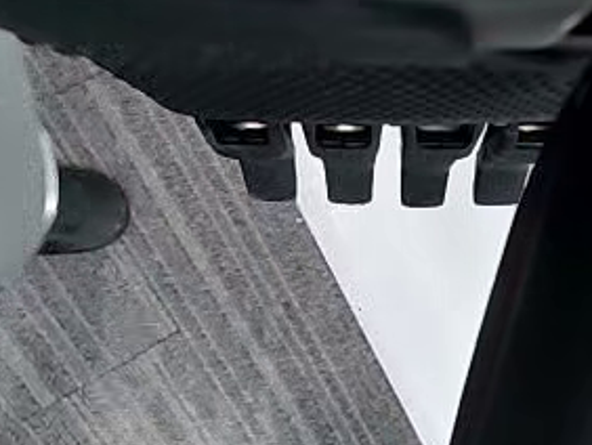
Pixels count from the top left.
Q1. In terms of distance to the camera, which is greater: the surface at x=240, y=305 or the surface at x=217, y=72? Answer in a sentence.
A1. From the camera's viewpoint, the farther of the surface at x=240, y=305 and the surface at x=217, y=72 is the surface at x=240, y=305.

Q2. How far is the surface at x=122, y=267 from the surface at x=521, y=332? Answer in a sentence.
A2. Going straight from the surface at x=122, y=267 to the surface at x=521, y=332 covers 54.1 centimetres.

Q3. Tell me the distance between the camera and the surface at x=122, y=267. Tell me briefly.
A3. The surface at x=122, y=267 is at a depth of 55.9 centimetres.

